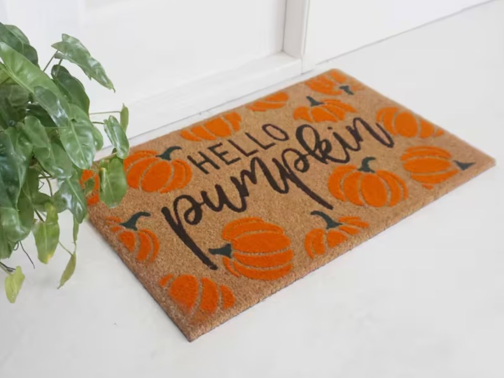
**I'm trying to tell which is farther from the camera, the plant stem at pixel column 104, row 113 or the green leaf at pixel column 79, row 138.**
The plant stem

